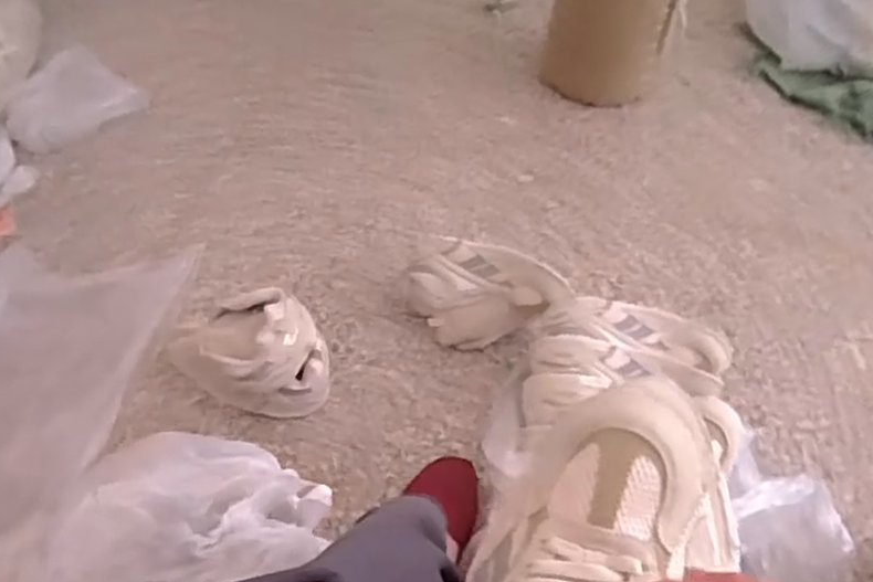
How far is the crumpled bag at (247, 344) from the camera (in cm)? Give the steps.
Opposite edges: (165, 353), (328, 353)
True size ≈ 20.1 cm
Size in pixels = 328 - 165 = 163 px
Focal length ≈ 770 px
Depth = focal length · true size / size in pixels = 770 · 20.1 / 163 = 95.0 cm
